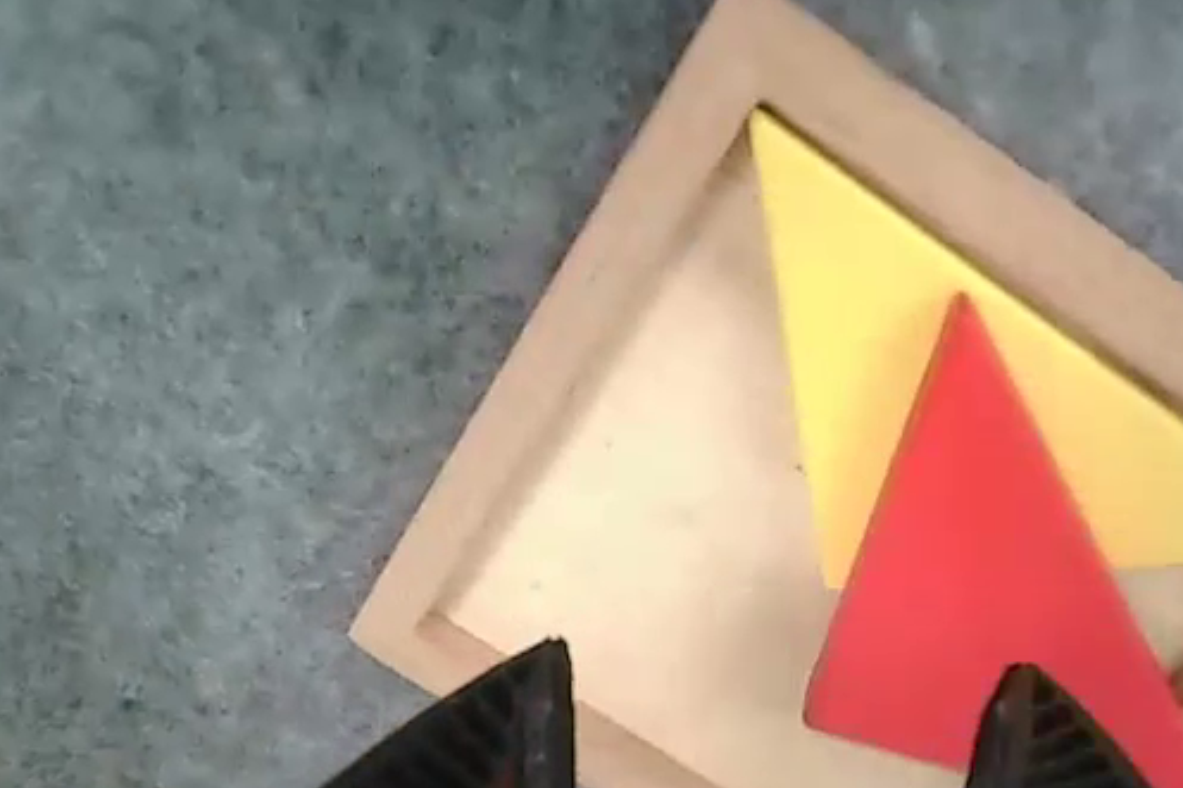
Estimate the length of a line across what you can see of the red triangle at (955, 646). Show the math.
Real span: about 5.0 cm
Edges: (807, 724), (1107, 568)
Apparent span = sqrt((1107 - 807)^2 + (724 - 568)^2) = 338 px
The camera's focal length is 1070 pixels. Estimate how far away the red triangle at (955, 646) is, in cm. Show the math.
Depth = focal length * real span / apparent span = 1070 * 5.0 / 338 = 15.8 cm
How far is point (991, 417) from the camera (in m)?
0.139
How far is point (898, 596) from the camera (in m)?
0.153
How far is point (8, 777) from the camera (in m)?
0.232
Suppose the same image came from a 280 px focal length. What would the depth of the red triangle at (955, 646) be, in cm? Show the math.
Depth = focal length * real span / apparent span = 280 * 5.0 / 338 = 4.1 cm
